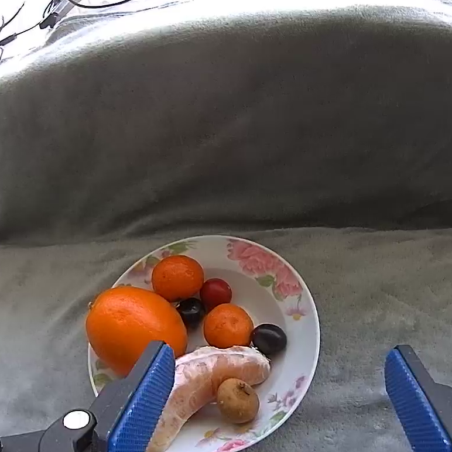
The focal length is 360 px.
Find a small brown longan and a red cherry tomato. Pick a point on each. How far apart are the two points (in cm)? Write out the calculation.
Small brown longan: at (237, 401), depth ≈ 20.7 cm
Red cherry tomato: at (214, 293), depth ≈ 27.8 cm
Offset across the image ≈ 6.5 cm
Depth offset = 27.8 - 20.7 = 7.1 cm
Straight-line distance = sqrt(offset across the image^2 + depth offset^2) = sqrt(6.5^2 + 7.1^2) = 9.6 cm
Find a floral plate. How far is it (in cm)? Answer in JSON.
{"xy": [263, 280], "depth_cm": 28.4}
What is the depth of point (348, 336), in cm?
27.0
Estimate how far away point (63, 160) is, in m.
0.30
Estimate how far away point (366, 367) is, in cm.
25.4
